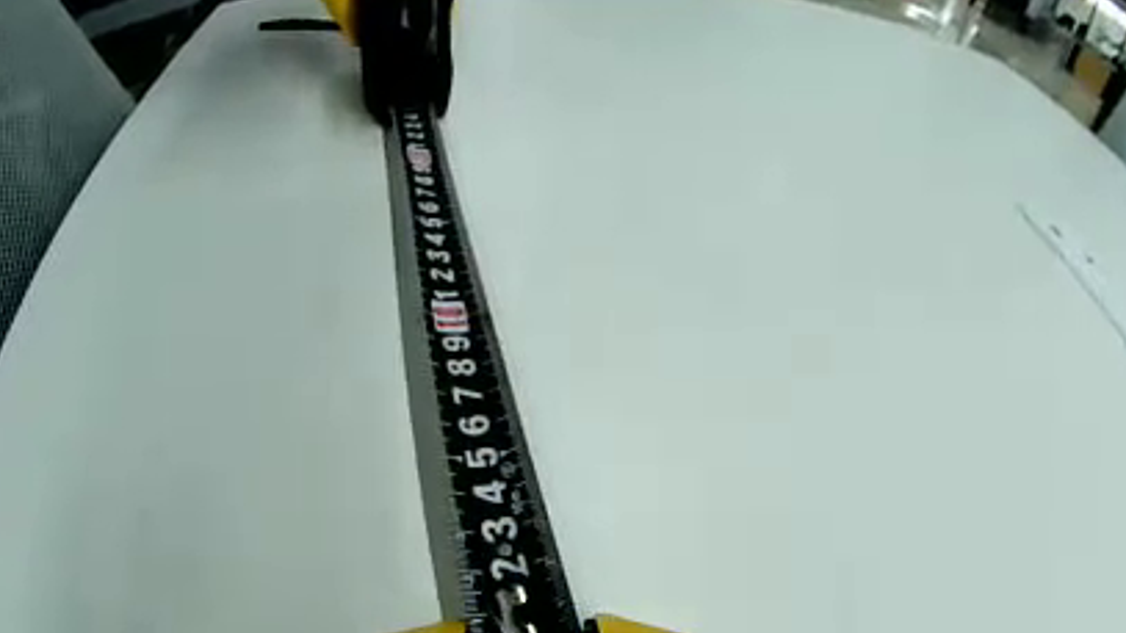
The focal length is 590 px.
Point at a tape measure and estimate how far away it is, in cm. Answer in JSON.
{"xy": [499, 559], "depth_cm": 12.7}
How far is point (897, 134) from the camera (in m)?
0.339
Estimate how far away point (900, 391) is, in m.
0.176
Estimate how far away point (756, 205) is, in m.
0.253
